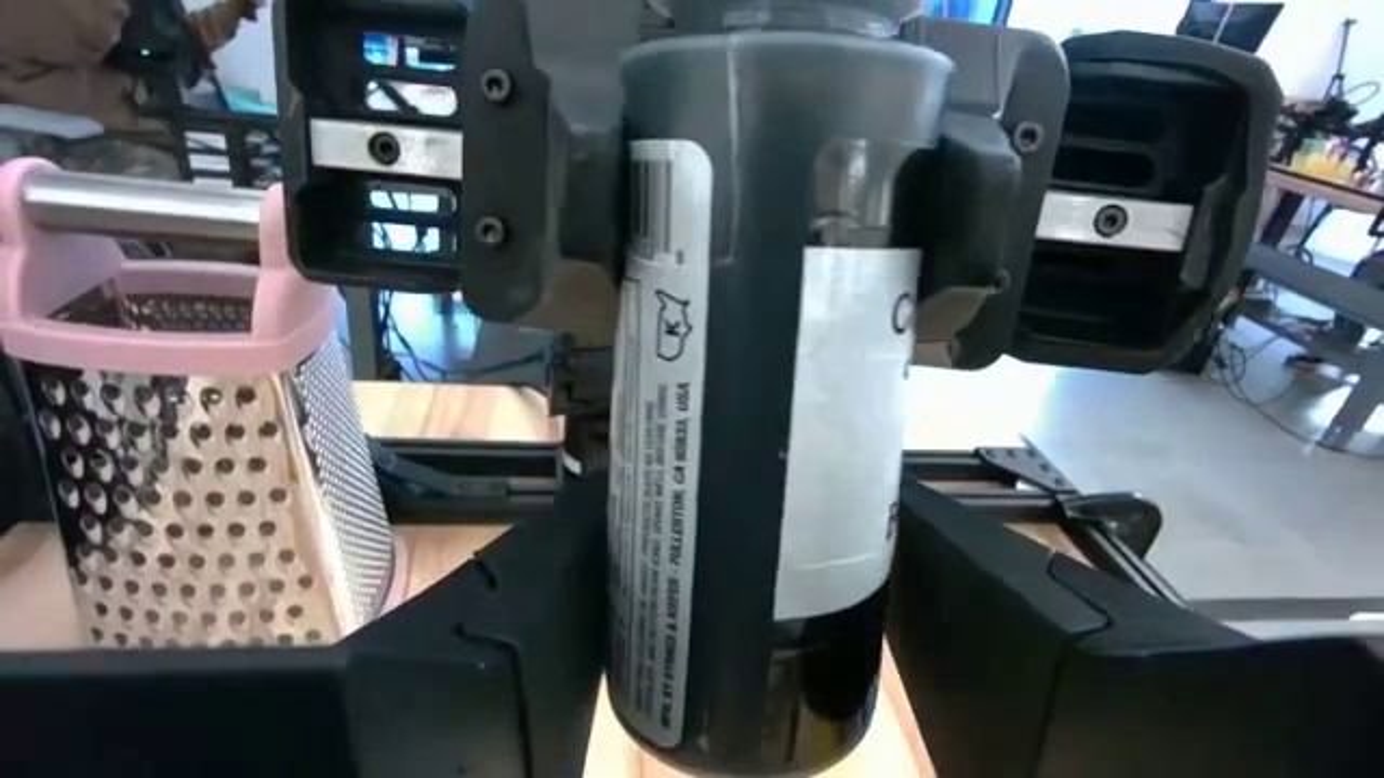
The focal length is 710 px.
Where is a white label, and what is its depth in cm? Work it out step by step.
Position in the image: (660, 338)
Opposite edges: (641, 734), (670, 141)
Size in the image = sqrt((670 - 641)**2 + (734 - 141)**2) = 594 px
True size ~ 7.0 cm
Distance from the camera = focal length * true size / size in the image = 710 * 7.0 / 594 = 8.4 cm
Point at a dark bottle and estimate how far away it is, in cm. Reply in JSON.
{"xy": [781, 98], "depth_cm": 6.6}
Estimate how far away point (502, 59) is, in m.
0.114
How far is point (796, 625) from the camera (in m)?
0.079
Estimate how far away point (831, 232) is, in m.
0.070
